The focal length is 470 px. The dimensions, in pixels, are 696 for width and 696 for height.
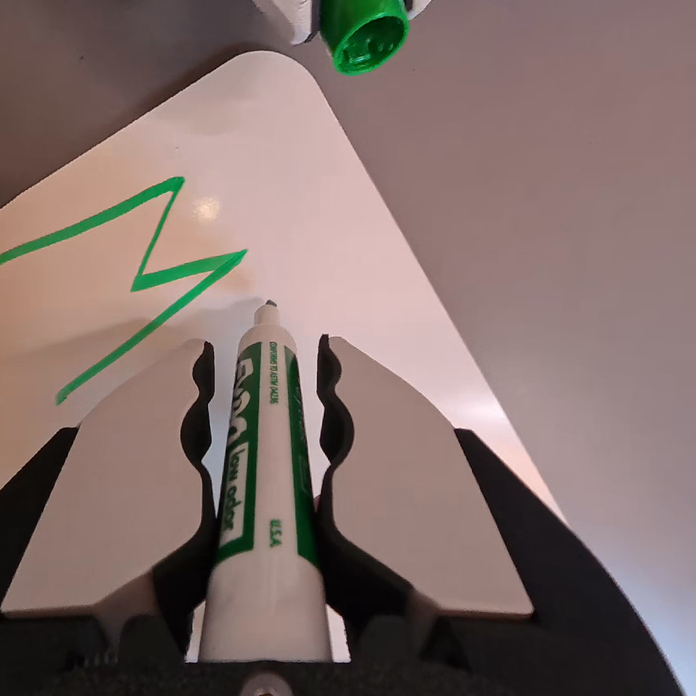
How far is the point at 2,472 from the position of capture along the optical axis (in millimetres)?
147

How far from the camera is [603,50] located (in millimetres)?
188

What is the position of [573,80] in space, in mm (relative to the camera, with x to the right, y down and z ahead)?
(74, -92, 186)

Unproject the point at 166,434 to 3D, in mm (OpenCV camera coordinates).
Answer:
(-36, 17, 86)

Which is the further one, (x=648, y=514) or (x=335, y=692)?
(x=648, y=514)

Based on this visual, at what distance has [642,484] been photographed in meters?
0.195

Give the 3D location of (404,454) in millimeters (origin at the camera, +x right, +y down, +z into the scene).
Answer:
(9, 20, 90)

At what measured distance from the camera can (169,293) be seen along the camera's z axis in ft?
0.520

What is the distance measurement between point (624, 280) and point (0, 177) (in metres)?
0.224

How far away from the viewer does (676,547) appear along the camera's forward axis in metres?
0.199

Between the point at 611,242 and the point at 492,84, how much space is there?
0.231ft

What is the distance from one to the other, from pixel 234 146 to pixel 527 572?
15.2cm

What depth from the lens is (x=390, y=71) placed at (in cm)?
17.3

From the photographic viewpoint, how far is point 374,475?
0.083 metres

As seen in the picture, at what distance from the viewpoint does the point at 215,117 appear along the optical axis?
16.1 cm

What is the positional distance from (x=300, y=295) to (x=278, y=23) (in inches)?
3.38

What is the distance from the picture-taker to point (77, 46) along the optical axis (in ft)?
0.497

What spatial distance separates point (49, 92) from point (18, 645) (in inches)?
6.76

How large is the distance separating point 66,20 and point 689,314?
0.797ft
